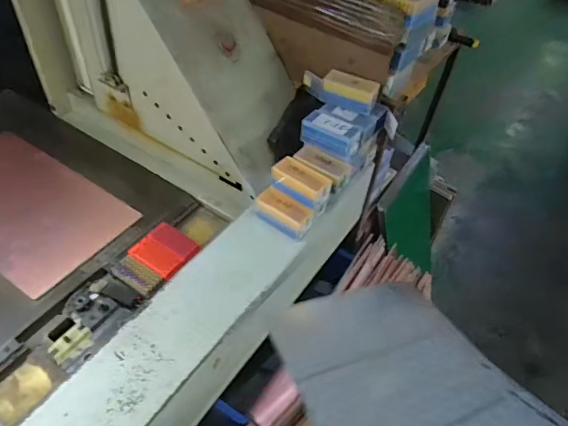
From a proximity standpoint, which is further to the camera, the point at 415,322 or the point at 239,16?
the point at 239,16

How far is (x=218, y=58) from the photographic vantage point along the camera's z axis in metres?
1.039

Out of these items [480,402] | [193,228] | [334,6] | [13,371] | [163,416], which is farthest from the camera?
[193,228]

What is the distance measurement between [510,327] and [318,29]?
147.3 centimetres

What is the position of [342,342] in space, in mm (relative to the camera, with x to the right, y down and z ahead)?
(106, 234, 813)

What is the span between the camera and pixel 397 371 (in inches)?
27.98

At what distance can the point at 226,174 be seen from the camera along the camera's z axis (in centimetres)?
108.9

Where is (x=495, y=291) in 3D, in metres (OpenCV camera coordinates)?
(0.864, 0.319, 1.841)

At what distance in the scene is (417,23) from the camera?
3.091 feet

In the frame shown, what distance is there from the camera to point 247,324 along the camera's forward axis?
89.6 cm

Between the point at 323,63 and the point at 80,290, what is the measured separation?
2.498ft

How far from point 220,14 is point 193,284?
0.628 metres

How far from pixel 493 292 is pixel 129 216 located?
1.483m

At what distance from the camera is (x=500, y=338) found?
5.820 feet

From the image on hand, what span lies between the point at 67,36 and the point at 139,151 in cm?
34.0

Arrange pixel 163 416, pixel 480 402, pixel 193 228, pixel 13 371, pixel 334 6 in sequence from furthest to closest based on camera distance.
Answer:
pixel 193 228, pixel 334 6, pixel 13 371, pixel 163 416, pixel 480 402

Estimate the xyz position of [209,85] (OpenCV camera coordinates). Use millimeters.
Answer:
(-168, -289, 1019)

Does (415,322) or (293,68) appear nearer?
(415,322)

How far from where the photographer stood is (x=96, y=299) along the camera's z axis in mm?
919

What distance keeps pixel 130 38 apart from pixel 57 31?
306mm

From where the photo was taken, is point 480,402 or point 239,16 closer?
point 480,402

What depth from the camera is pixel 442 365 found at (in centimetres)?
71.2

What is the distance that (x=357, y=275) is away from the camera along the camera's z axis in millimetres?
1315
